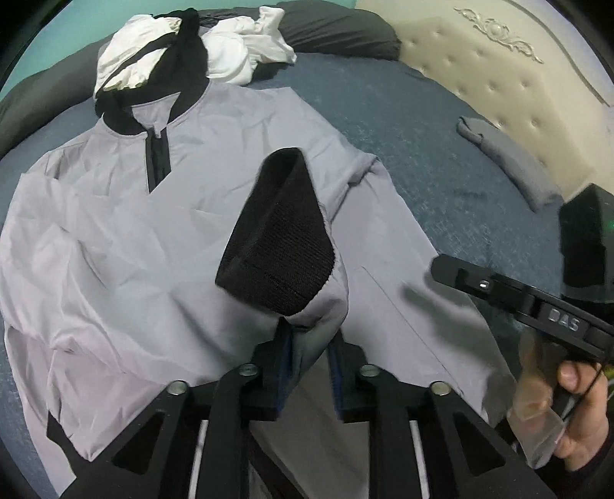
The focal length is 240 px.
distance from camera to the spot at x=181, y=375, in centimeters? ~11.5 centimeters.
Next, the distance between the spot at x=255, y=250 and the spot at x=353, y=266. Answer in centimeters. ~12.9 centimeters.
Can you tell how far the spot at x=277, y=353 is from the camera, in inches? ~3.5 inches.
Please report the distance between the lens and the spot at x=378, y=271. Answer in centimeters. ~20.9 centimeters.
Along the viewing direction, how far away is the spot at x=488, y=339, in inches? ~7.1 inches.
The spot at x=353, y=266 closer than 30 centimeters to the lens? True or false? True.
